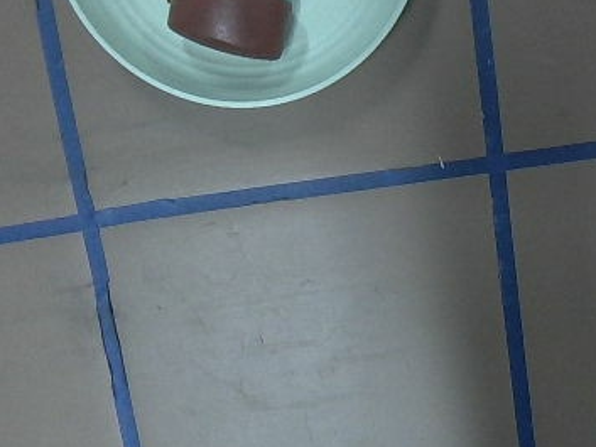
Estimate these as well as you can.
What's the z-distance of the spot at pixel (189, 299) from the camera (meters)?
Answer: Roughly 0.477 meters from the viewpoint.
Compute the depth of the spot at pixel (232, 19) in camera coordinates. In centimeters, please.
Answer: It's about 41.1 centimeters away.
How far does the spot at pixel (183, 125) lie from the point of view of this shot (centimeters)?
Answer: Maybe 46.4 centimeters.
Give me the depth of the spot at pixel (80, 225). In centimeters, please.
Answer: Maybe 47.8 centimeters.
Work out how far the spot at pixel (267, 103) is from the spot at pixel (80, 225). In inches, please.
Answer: 5.5 inches
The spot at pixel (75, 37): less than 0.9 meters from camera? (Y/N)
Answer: Y.
